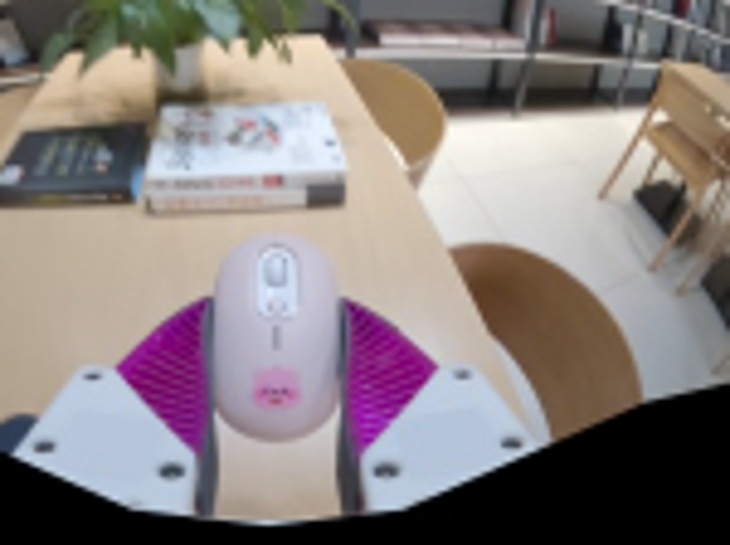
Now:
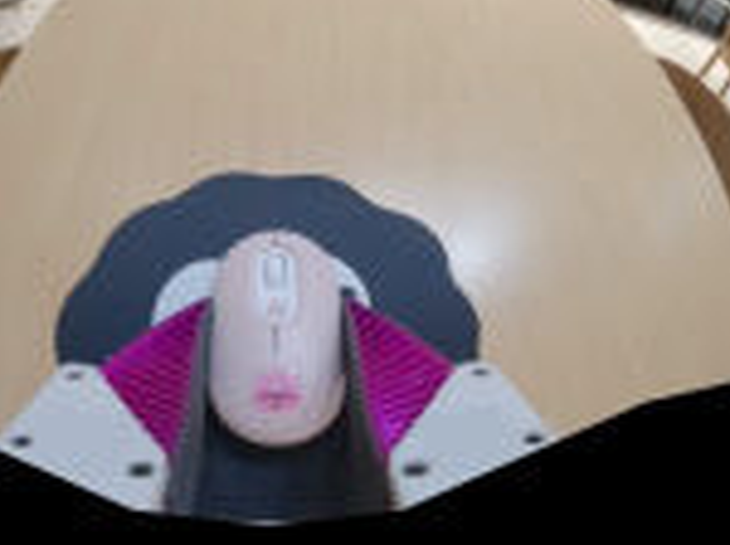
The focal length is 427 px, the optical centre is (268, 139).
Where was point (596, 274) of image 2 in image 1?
[272, 503]
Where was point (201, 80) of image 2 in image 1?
[15, 343]
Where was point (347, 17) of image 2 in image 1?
[120, 289]
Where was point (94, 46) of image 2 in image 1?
out of view
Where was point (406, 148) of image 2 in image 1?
hidden
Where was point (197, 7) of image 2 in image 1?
[22, 275]
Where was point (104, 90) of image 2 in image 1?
out of view
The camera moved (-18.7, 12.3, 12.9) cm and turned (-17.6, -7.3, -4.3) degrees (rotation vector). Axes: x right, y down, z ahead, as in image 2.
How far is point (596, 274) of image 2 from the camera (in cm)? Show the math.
Same point in image 1: (272, 503)
Lens distortion: too large to triangulate
Estimated depth: about 19.8 cm
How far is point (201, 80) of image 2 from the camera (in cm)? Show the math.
Same point in image 1: (15, 343)
Lens distortion: too large to triangulate
Estimated depth: about 31.6 cm
